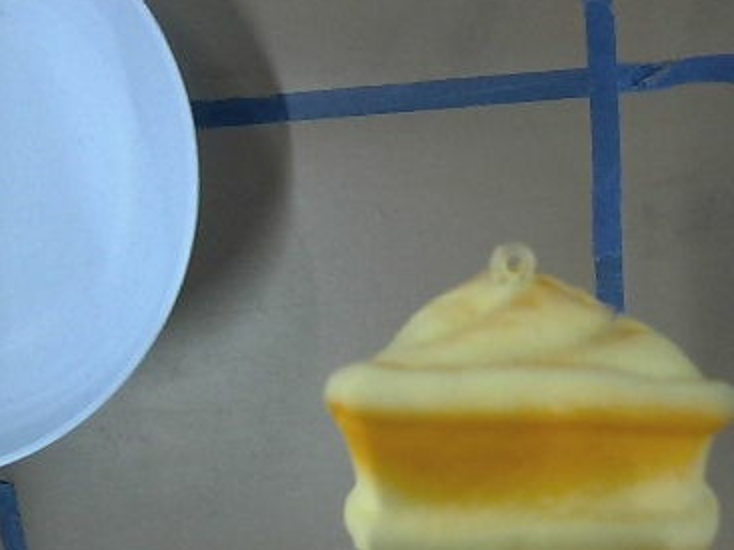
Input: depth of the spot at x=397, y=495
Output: about 0.127m
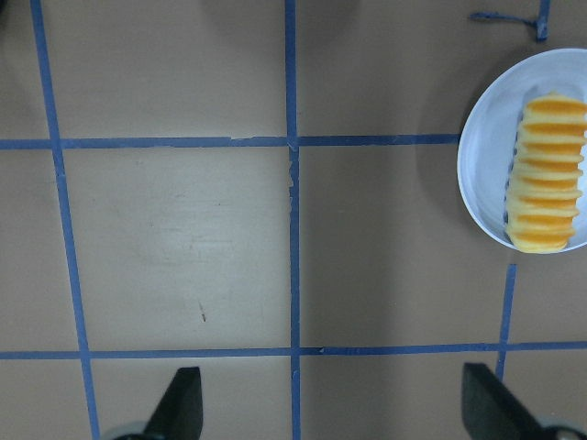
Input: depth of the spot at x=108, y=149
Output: about 0.433m
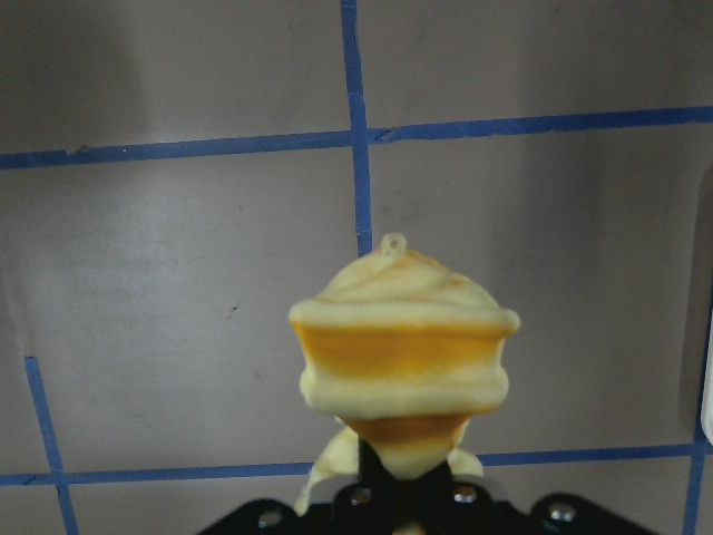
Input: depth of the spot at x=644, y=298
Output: about 0.355m
